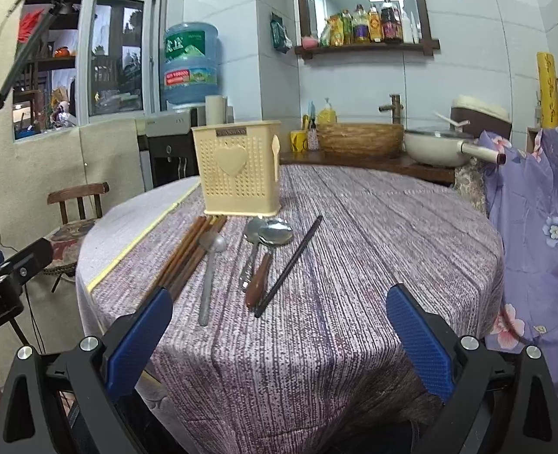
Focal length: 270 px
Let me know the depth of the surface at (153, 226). 41.7 centimetres
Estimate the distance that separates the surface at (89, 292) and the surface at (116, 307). 5.6 centimetres
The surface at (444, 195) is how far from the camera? 49.8 centimetres
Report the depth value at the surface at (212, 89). 104.4 centimetres
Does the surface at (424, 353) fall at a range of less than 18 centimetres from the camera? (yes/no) yes
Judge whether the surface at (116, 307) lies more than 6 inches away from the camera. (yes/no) yes
